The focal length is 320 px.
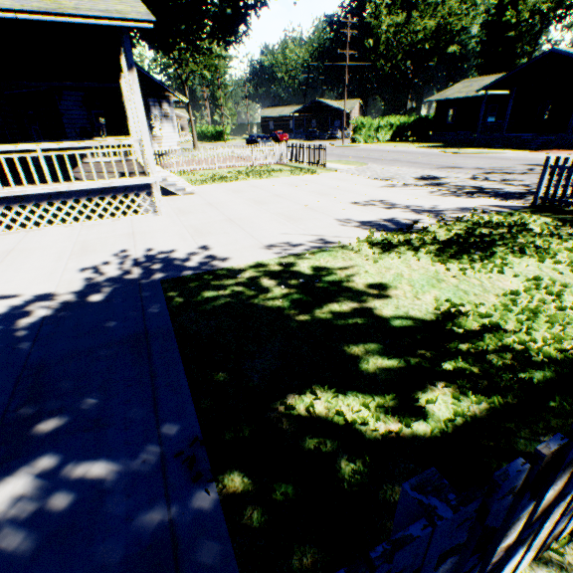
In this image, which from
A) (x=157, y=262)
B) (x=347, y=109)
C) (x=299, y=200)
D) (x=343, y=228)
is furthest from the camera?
(x=347, y=109)

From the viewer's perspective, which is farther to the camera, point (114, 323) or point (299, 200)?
point (299, 200)

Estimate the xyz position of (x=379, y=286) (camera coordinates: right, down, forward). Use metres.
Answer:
(1.42, 0.00, 4.87)

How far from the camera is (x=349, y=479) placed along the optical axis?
215 cm

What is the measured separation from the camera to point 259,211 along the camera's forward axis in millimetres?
9597

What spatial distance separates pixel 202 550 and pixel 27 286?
17.6 ft

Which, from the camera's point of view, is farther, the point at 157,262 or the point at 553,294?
the point at 157,262

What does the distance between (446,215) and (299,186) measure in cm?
653

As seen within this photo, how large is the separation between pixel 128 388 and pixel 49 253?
5.39 metres

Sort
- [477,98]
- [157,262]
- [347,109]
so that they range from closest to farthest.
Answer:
[157,262] → [477,98] → [347,109]

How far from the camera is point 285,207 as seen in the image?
9959 millimetres

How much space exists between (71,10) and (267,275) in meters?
7.35

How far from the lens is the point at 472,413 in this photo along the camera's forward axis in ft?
8.87

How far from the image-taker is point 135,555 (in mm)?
1844

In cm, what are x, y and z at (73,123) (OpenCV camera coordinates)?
(-1239, -945, 1849)

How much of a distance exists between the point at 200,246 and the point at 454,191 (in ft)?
30.4

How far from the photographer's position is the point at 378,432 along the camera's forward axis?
256 centimetres

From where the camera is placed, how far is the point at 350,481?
2155 millimetres

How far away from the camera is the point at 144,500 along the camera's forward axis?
212 cm

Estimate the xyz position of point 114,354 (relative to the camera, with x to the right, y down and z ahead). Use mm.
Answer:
(-1939, 766, 3564)

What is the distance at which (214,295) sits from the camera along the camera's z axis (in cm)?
477

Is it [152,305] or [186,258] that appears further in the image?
[186,258]

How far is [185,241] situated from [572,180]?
47.6 feet
